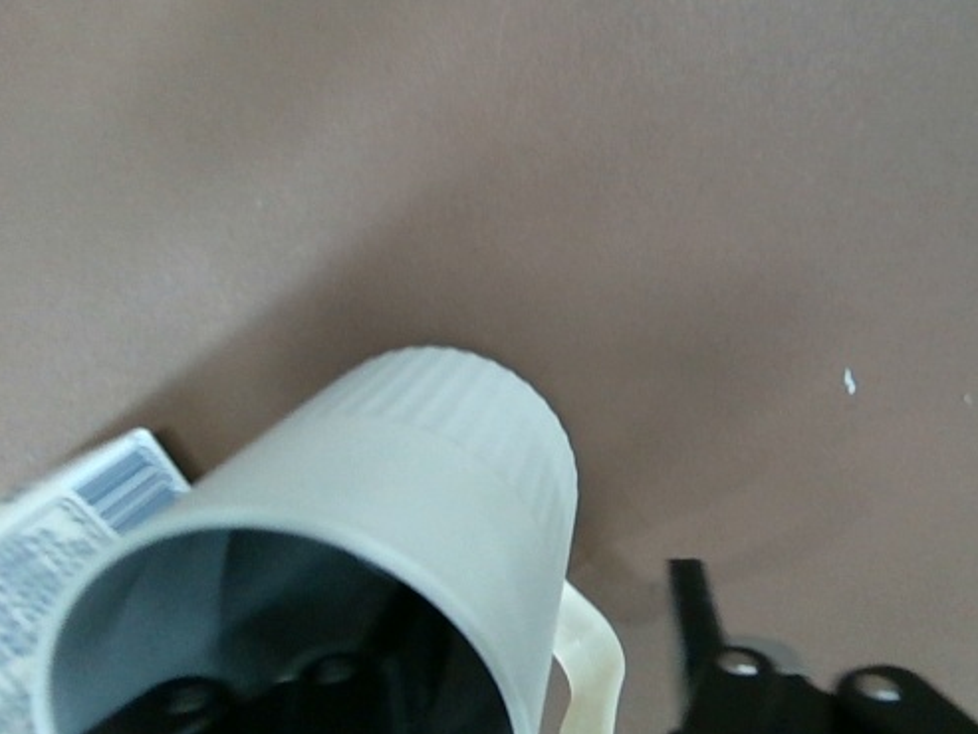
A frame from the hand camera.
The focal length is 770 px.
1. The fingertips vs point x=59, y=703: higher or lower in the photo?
higher
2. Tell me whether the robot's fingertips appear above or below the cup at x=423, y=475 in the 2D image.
below
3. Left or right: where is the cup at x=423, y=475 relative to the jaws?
left
